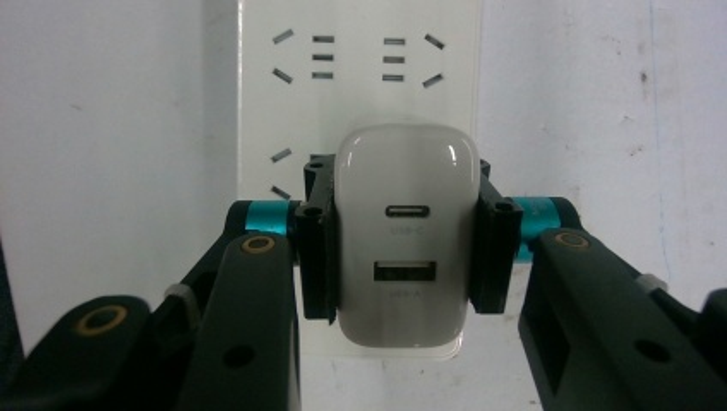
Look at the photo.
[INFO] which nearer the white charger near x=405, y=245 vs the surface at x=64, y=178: white charger near x=405, y=245
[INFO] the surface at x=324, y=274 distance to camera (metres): 0.086
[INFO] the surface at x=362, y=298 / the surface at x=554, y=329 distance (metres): 0.044
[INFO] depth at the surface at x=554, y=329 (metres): 0.072
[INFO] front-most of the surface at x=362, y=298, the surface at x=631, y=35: surface at x=362, y=298
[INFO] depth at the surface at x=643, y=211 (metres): 0.168
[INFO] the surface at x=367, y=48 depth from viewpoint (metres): 0.133
